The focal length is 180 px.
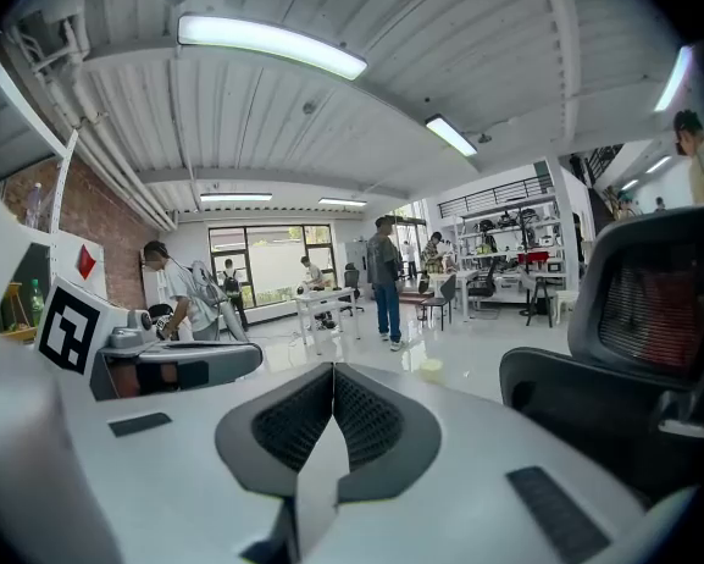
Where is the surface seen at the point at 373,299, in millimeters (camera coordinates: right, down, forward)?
(699, 561, 5818)

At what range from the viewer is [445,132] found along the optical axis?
1.672 metres

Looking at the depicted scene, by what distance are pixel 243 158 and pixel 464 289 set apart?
3.933 meters

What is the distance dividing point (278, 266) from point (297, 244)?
0.873 m

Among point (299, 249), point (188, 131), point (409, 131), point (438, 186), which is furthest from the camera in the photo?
point (299, 249)

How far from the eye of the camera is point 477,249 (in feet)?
10.701

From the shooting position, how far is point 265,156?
2.194m

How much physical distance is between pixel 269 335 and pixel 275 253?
2411 millimetres

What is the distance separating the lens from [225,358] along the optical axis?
12.1 cm

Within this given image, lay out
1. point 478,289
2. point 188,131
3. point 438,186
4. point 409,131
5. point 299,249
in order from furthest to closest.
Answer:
point 299,249, point 438,186, point 478,289, point 409,131, point 188,131

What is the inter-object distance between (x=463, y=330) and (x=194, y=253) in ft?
18.275

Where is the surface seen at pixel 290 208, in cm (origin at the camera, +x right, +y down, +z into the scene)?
(-165.9, -203.2, 465.2)

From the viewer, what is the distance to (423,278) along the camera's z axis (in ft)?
12.247

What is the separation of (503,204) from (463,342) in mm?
2549

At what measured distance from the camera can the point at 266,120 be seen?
151.9cm

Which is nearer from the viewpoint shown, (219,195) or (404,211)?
(219,195)

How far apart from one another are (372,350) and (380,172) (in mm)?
3247

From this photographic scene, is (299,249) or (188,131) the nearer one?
(188,131)

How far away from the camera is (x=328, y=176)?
3.216m

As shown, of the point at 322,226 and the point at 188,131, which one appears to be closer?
the point at 188,131

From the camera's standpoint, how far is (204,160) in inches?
70.94

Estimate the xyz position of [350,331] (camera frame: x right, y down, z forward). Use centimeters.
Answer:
(-1.6, 88.3, 323.3)

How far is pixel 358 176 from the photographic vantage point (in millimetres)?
3402
